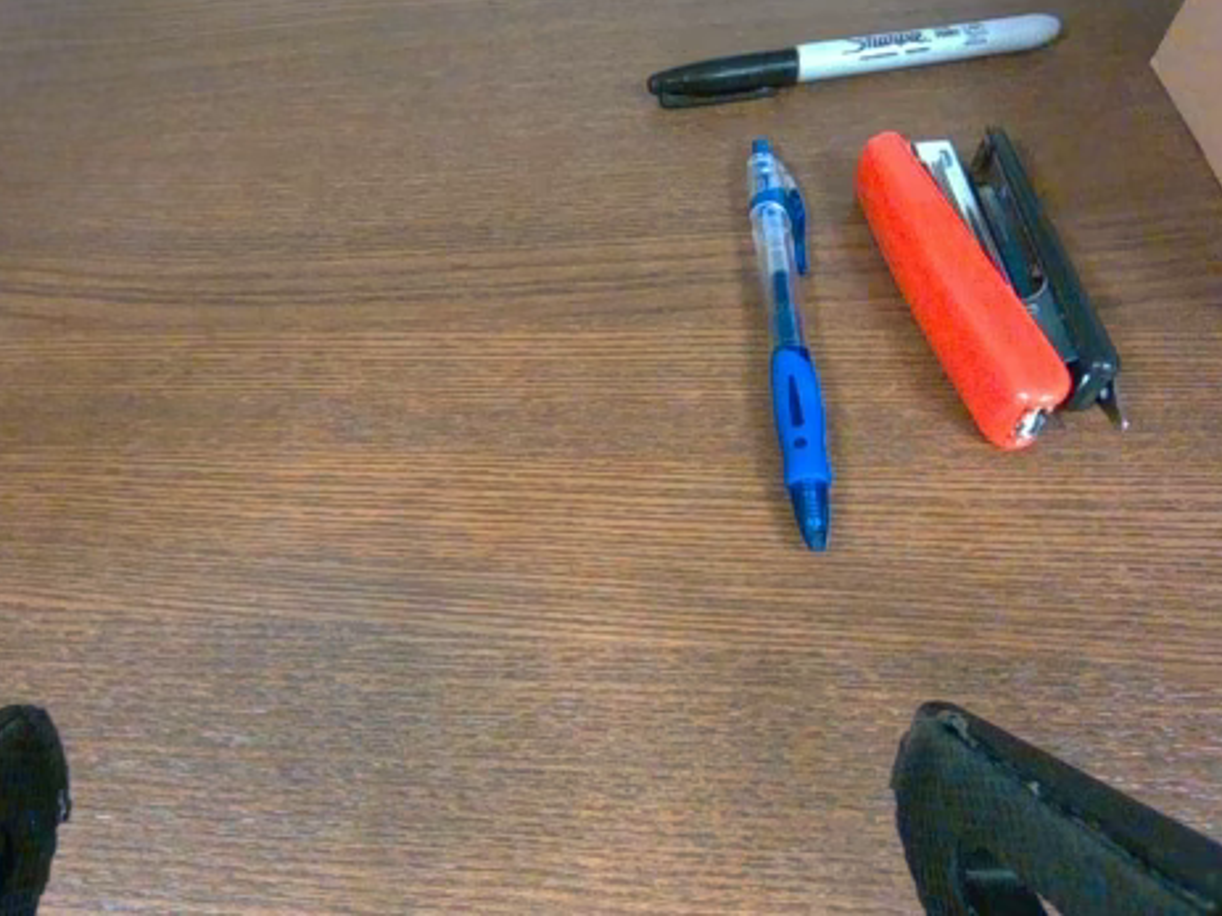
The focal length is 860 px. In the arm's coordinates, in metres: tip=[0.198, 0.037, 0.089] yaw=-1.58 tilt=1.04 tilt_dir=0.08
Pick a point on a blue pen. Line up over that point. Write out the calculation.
Blue pen: at (779, 204)
Spot straight below the gripper: (561, 866)
Gap right in the image ≈ 0.074 m
Gap up in the image ≈ 0.179 m
Image right, in the arm's axes = (cos(yaw), sin(yaw)) = (cos(-1.58), sin(-1.58)) = (-0.009, -1.000)
Image up, in the arm's axes = (-sin(yaw), cos(yaw)) = (1.000, -0.009)
Move = gap right × image right + gap up × image up = 0.074 × (-0.009, -1.000) + 0.179 × (1.000, -0.009) = (0.178, -0.076) m
New position = tip + move = (0.198, 0.037) + (0.178, -0.076) = (0.376, -0.039) m
Distance to move = √(0.178² + (-0.076)²) = 0.194 m
Lined up already (within 0.02 m)? 0.194 ≥ 0.02, so no
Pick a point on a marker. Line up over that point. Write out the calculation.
Marker: at (727, 80)
Spot straight below the gripper: (561, 866)
Gap right in the image ≈ 0.069 m
Gap up in the image ≈ 0.245 m
Image right, in the arm's axes = (cos(yaw), sin(yaw)) = (cos(-1.58), sin(-1.58)) = (-0.009, -1.000)
Image up, in the arm's axes = (-sin(yaw), cos(yaw)) = (1.000, -0.009)
Move = gap right × image right + gap up × image up = 0.069 × (-0.009, -1.000) + 0.245 × (1.000, -0.009) = (0.244, -0.071) m
New position = tip + move = (0.198, 0.037) + (0.244, -0.071) = (0.442, -0.034) m
Distance to move = √(0.244² + (-0.071)²) = 0.254 m
Lined up already (within 0.02 m)? 0.254 ≥ 0.02, so no
